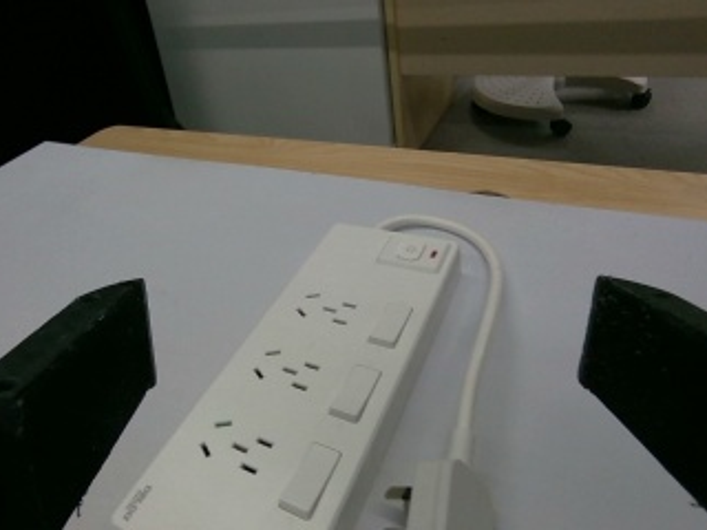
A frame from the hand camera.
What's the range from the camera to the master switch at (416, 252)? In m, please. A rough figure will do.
Looks like 0.29 m.
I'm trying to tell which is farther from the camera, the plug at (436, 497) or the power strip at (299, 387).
The power strip is farther.
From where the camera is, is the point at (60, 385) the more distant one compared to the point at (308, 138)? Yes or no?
No
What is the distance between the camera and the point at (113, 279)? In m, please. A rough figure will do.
It's 0.35 m away.
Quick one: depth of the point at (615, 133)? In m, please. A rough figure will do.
Somewhere near 1.60 m.
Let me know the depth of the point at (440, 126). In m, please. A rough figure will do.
It's 1.80 m away.
